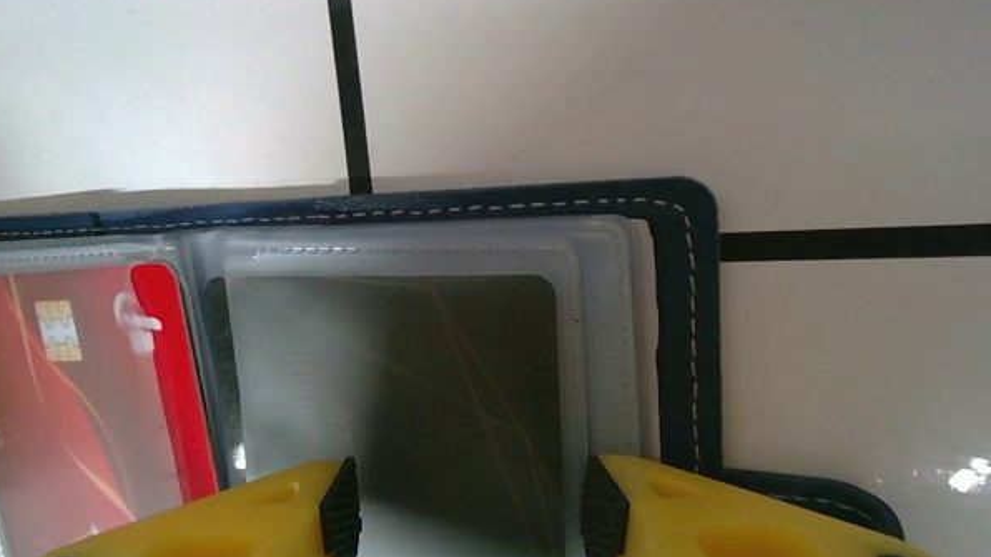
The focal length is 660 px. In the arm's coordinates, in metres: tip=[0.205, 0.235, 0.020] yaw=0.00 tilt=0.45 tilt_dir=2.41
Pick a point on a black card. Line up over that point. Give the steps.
Black card: pixel (409, 376)
Spot straight below the gripper: (492, 462)
Offset right in the image: about -0.013 m
Offset up in the image: about 0.013 m
Image right, in the arm's axes = (cos(yaw), sin(yaw)) = (cos(0.00), sin(0.00)) = (1.000, 0.000)
Image up, in the arm's axes = (-sin(yaw), cos(yaw)) = (0.000, 1.000)
Move = offset right * image right + offset up * image up = -0.013 * (1.000, 0.000) + 0.013 * (0.000, 1.000) = (-0.013, 0.013) m
Goal = tip + move = (0.205, 0.235) + (-0.013, 0.013) = (0.192, 0.248) m
Length of the move = sqrt((-0.013)^2 + 0.013^2) = 0.018 m
Already lined up (within 0.02 m)? 0.018 < 0.02, so yes
